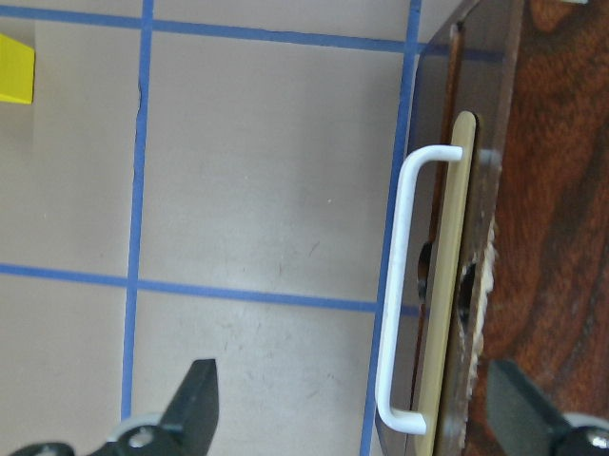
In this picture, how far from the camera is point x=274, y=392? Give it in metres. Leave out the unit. 0.440
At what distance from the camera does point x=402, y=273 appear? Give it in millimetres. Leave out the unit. 253
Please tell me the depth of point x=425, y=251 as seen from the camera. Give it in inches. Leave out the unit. 11.6
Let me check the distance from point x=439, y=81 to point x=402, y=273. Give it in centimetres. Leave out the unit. 14.4
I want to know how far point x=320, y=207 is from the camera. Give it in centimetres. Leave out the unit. 41.6
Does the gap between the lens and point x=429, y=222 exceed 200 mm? yes
